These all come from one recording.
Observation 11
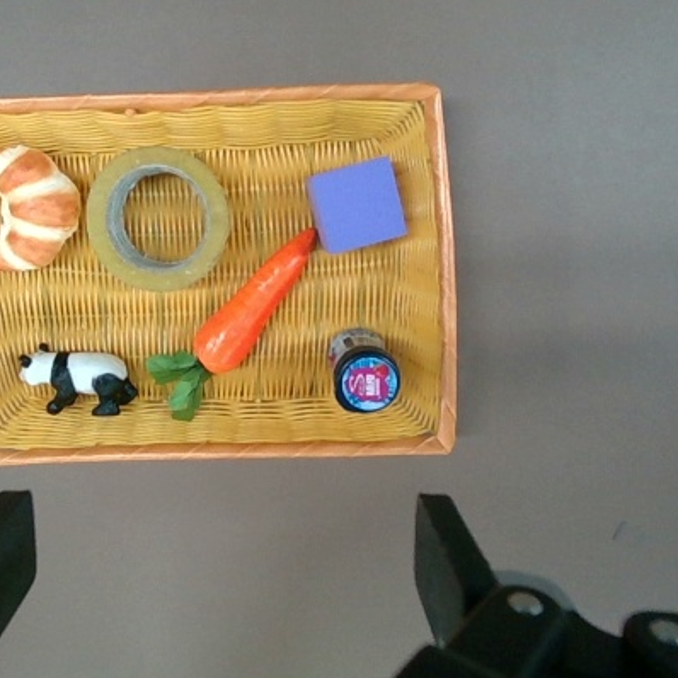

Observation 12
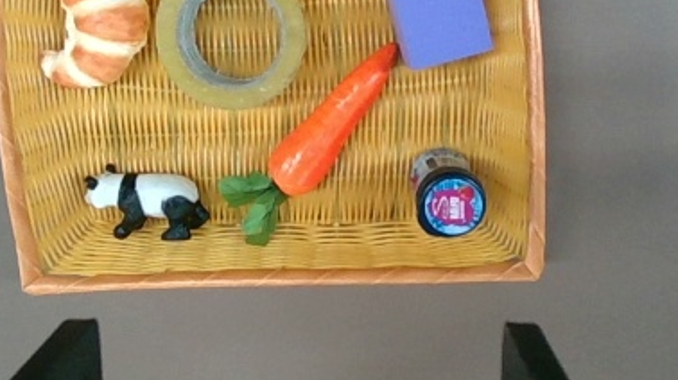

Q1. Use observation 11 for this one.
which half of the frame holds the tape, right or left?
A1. left

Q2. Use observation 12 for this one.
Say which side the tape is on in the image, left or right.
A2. left

